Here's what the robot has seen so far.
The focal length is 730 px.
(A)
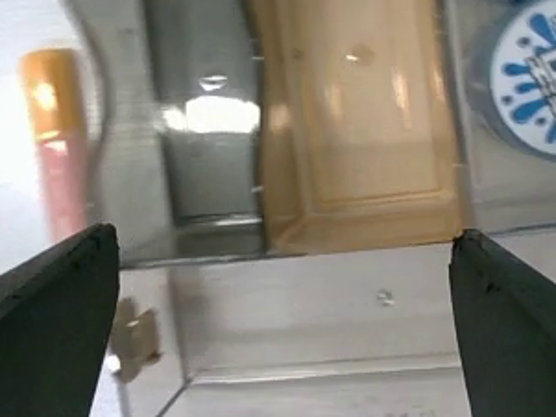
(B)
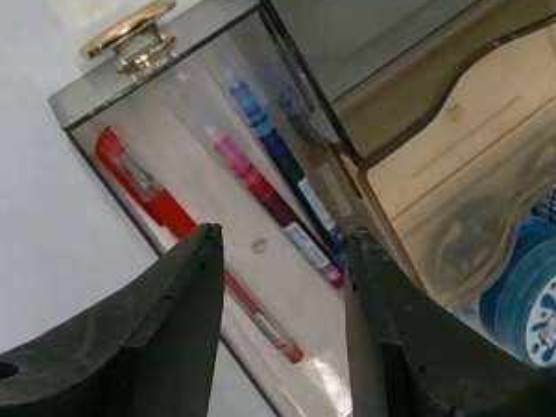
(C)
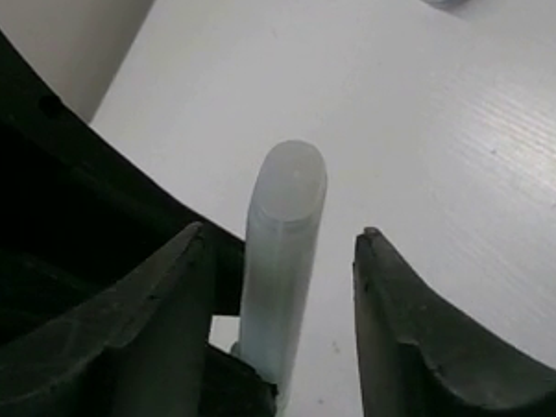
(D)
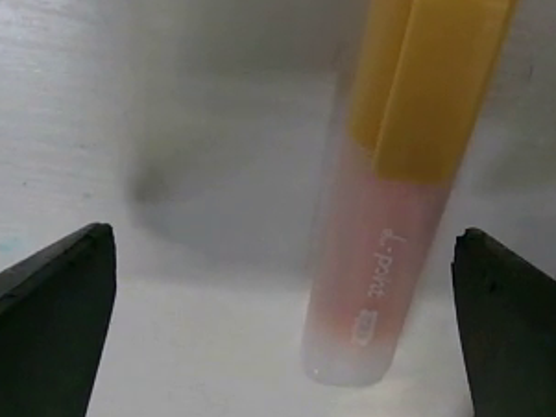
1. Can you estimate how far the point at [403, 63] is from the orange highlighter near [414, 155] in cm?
2
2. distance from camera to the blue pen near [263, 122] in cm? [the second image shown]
32
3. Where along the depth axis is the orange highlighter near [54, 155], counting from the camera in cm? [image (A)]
37
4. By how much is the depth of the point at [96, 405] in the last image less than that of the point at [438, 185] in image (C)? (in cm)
28
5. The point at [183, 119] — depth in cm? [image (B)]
31
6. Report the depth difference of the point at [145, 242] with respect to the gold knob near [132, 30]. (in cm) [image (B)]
7
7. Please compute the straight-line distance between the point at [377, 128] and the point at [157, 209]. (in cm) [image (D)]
6
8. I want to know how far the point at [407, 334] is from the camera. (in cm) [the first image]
36
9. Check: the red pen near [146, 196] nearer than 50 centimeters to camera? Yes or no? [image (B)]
Yes.
